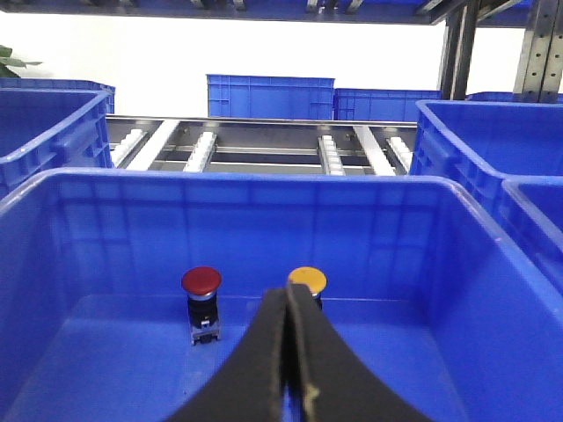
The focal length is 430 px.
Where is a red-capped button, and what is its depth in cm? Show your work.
Pixel: (202, 280)
Edge pixels: (181, 280), (221, 280)
Apparent span = 221 − 181 = 40 px
Physical span ≈ 3.9 cm
Distance from the camera = focal length × physical span / apparent span = 430 × 3.9 / 40 = 41.9 cm
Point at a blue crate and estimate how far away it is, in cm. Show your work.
Pixel: (259, 97)
Edge pixels: (209, 95), (332, 99)
Apparent span = √((332 − 209)² + (99 − 95)²) = 123 px
Physical span ≈ 41.9 cm
Distance from the camera = focal length × physical span / apparent span = 430 × 41.9 / 123 = 146.5 cm
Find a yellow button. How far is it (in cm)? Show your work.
Pixel: (310, 276)
Edge pixels: (293, 270), (324, 286)
Apparent span = √((324 − 293)² + (286 − 270)²) = 35 px
Physical span ≈ 3.6 cm
Distance from the camera = focal length × physical span / apparent span = 430 × 3.6 / 35 = 44.2 cm
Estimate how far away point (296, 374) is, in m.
0.089
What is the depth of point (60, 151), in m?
0.569
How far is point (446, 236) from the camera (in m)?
0.443
